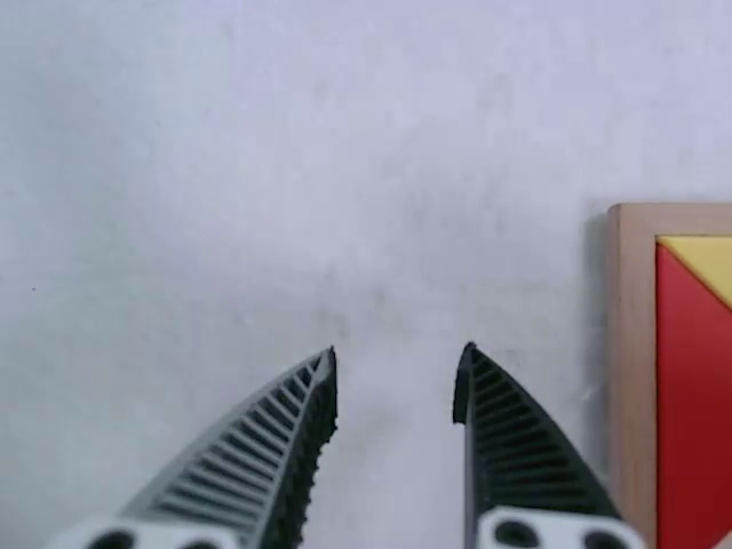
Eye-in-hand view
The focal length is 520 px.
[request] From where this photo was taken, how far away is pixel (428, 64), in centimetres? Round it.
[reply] I'd say 15 cm.
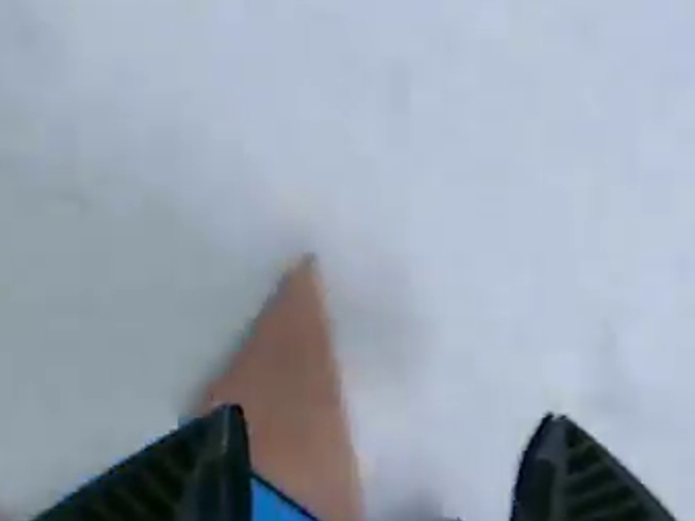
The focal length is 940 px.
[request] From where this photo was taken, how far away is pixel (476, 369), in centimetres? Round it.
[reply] I'd say 17 cm.
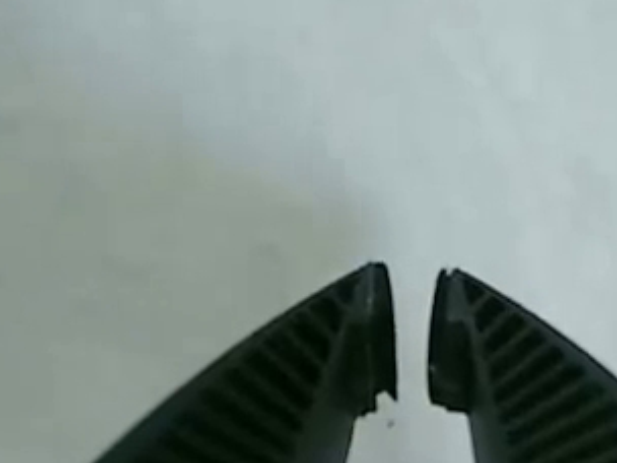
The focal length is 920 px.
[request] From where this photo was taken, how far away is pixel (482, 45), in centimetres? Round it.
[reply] I'd say 14 cm.
